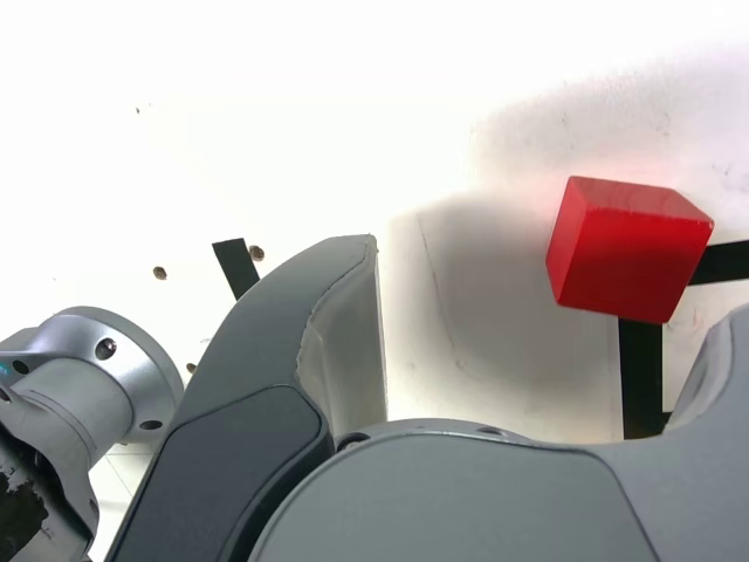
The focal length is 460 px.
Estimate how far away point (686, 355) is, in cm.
21.0
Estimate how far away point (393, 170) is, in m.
0.202
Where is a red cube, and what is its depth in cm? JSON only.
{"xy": [627, 245], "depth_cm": 15.6}
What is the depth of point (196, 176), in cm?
22.4
